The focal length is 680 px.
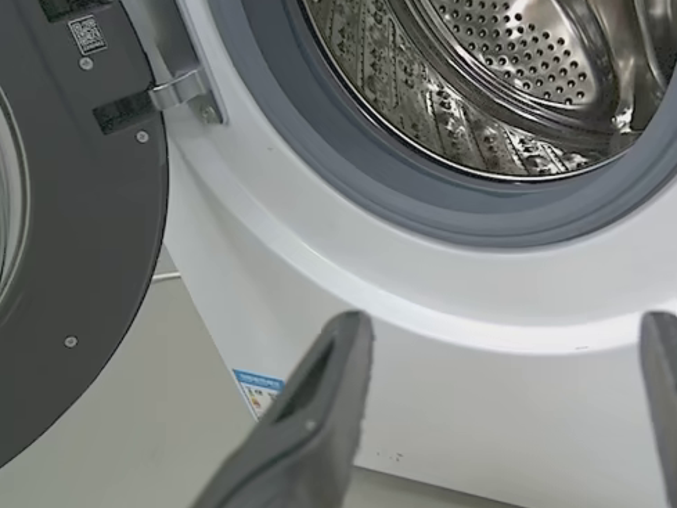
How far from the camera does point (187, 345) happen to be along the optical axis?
3.527 feet

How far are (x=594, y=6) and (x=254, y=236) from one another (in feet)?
1.439

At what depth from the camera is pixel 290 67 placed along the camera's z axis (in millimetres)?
518

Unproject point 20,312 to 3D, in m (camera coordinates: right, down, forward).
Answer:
(-0.201, 0.038, 0.491)

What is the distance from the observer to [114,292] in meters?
0.527

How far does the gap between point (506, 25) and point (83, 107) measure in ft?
1.564

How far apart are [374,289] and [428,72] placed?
1.126 ft

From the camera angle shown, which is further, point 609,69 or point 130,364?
point 130,364

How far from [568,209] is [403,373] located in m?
0.224

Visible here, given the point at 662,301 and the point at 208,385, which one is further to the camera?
the point at 208,385

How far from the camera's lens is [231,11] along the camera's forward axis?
490 millimetres

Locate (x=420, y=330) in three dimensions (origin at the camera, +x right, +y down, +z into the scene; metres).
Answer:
(0.062, 0.059, 0.538)

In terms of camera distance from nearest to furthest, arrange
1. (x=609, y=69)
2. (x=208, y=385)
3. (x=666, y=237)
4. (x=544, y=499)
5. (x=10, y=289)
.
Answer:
(x=666, y=237) < (x=10, y=289) < (x=544, y=499) < (x=609, y=69) < (x=208, y=385)

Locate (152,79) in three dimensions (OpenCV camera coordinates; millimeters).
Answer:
(-124, -120, 516)

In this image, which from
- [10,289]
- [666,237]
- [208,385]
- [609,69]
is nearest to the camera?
[666,237]

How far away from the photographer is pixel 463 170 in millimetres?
536

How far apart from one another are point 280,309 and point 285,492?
53.8cm

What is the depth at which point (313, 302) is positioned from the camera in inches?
23.11

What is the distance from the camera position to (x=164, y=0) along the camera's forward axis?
50.4cm

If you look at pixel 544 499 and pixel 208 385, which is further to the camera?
pixel 208 385

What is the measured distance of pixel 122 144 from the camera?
505 millimetres

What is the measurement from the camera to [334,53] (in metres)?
0.561

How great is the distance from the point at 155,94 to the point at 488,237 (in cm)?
24.7
